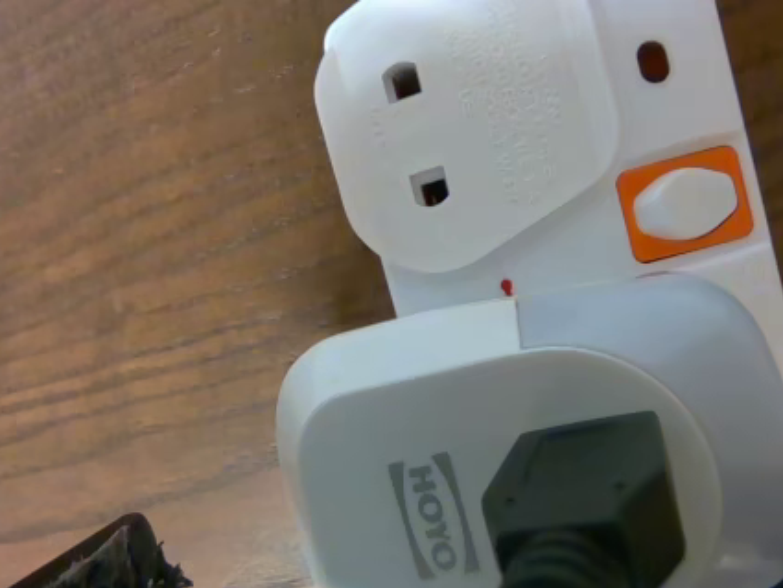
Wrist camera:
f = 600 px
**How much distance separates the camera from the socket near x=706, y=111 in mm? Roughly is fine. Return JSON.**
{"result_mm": 98}

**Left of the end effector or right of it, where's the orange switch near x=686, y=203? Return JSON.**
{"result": "right"}

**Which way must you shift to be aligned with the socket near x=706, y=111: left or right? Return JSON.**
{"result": "right"}

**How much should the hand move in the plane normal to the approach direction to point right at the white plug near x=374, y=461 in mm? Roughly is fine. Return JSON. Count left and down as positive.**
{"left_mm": 6, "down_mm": -22}

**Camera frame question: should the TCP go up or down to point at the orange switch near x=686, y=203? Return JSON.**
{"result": "up"}

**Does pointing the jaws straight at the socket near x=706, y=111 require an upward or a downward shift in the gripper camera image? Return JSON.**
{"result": "up"}

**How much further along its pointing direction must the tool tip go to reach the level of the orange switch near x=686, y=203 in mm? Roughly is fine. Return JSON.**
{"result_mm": 28}

